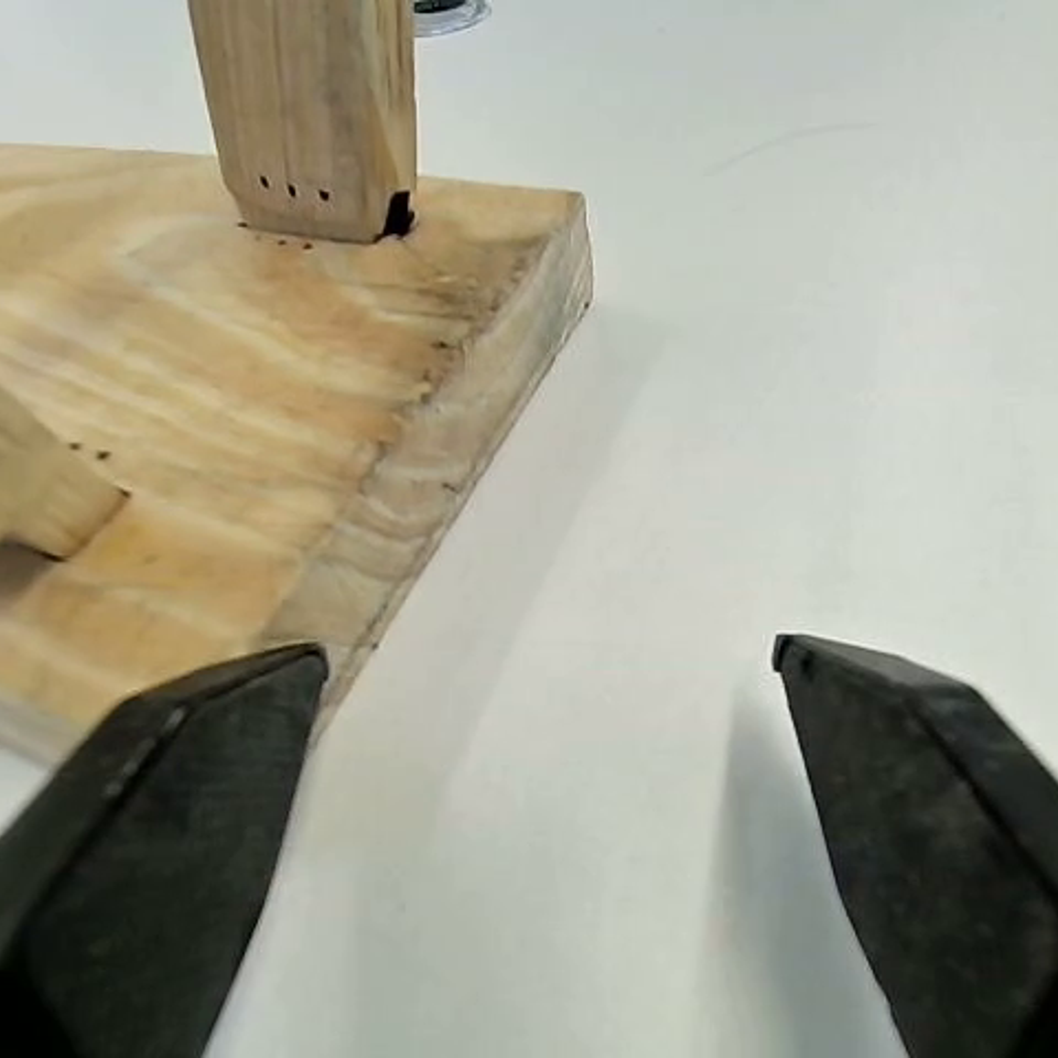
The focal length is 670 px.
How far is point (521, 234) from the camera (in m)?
0.16
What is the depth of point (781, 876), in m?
0.10
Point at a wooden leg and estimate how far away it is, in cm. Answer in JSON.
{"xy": [309, 78], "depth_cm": 14.0}
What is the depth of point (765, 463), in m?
0.15
